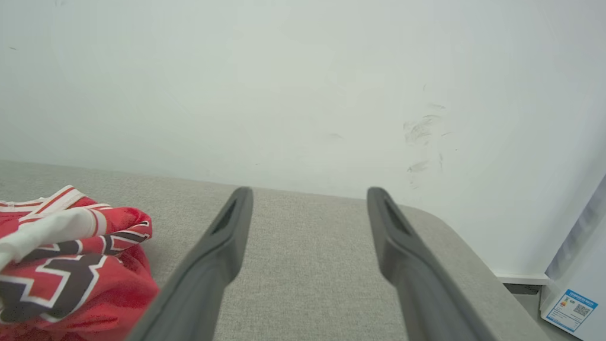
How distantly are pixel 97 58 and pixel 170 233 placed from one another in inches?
17.03

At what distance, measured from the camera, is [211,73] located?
22.66 inches

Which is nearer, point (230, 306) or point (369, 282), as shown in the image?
point (230, 306)

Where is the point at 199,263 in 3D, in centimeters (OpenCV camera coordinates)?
(-2.8, 2.5, 7.7)

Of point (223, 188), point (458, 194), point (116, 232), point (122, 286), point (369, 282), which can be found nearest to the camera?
point (122, 286)

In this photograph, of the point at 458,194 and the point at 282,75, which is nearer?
the point at 282,75

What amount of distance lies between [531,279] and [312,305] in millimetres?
914

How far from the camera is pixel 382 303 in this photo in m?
0.294

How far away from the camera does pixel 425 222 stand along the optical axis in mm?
489

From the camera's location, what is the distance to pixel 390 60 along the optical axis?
58.4 centimetres

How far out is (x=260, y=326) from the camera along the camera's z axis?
0.246 metres

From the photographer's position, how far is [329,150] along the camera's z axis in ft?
2.132

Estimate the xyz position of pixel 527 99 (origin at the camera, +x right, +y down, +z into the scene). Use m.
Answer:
(0.499, -0.159, 0.627)

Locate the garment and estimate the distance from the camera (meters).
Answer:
(48, 265), 0.170 meters

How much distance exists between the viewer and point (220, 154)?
0.640 m

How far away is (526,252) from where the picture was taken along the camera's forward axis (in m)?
0.804

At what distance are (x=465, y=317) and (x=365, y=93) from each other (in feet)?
1.925

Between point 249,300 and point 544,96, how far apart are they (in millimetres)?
747
